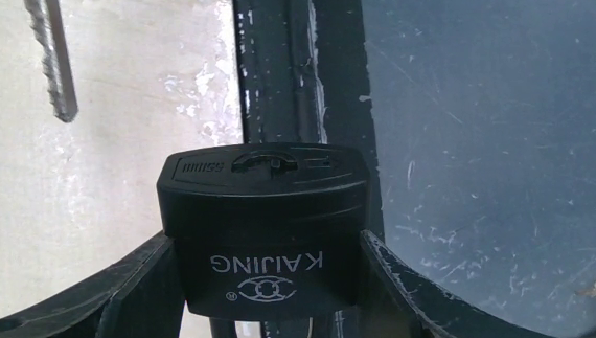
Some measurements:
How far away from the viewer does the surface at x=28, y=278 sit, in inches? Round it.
12 in
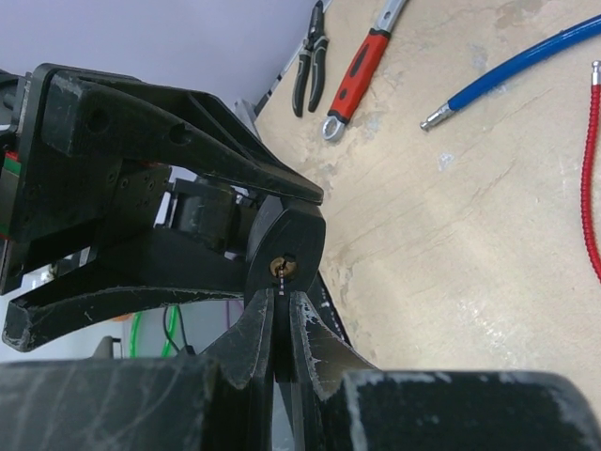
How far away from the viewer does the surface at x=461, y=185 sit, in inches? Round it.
14 in
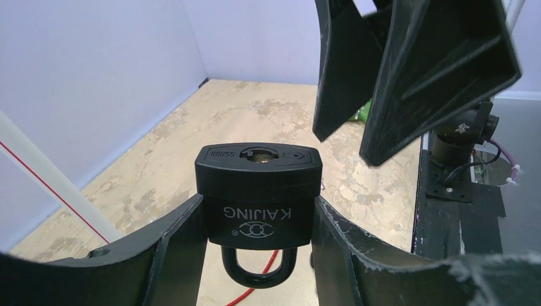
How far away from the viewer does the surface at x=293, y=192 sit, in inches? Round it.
5 in
